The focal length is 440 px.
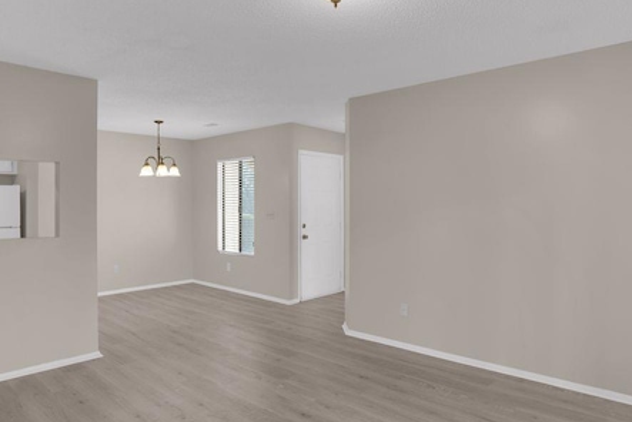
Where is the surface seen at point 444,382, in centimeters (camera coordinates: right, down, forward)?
(104, 141, 374)

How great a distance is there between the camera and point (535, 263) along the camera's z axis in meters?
3.88

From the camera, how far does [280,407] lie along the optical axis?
3.16 m

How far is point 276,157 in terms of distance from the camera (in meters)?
6.48

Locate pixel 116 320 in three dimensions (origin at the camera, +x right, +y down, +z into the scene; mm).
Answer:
(-2501, 1364, 5282)

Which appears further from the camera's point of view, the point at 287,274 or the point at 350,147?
the point at 287,274

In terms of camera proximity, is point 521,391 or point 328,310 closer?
point 521,391

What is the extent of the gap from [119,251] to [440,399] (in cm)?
537

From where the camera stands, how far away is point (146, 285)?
23.6ft

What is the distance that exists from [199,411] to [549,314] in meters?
2.89

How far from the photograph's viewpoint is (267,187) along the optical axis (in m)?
6.61

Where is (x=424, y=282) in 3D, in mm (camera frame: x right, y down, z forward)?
(1053, 713, 4483)

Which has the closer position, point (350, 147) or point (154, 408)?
point (154, 408)

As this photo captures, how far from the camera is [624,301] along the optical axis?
11.5 ft

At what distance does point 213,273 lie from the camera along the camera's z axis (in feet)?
24.7

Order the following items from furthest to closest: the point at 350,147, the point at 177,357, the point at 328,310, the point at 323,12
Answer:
the point at 328,310, the point at 350,147, the point at 177,357, the point at 323,12

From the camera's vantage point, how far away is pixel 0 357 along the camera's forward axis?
11.2ft

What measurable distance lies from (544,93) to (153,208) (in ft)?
19.3

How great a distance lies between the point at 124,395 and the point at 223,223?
14.2 feet

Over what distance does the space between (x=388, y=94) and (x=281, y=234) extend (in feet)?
8.61

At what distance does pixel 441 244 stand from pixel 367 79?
1.74m

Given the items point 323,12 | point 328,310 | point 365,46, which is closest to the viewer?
point 323,12

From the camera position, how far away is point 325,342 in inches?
184
